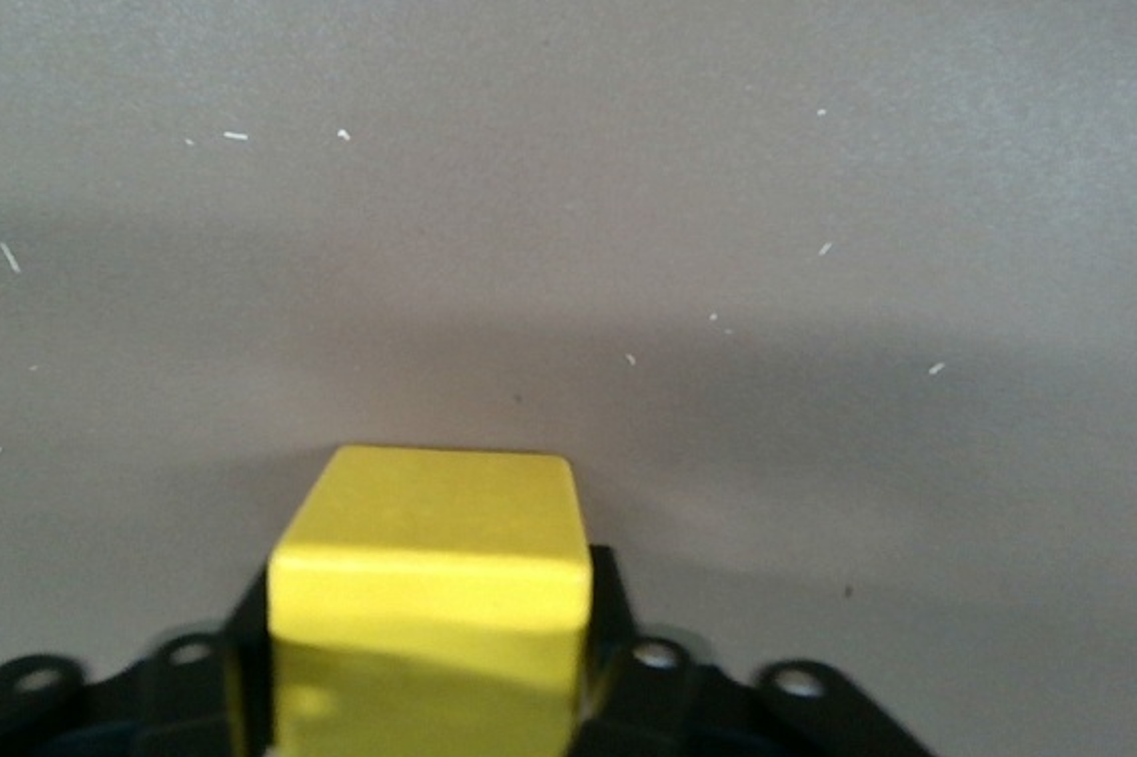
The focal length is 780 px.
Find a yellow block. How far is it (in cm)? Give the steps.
Location: (428, 584)
Edges: (270, 614), (588, 614)
Apparent size = 588 − 270 = 318 px
True size ≈ 4.9 cm
Distance = focal length × true size / apparent size = 780 × 4.9 / 318 = 12.0 cm
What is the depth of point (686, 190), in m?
0.156
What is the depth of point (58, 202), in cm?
15.6
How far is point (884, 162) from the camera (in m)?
0.155
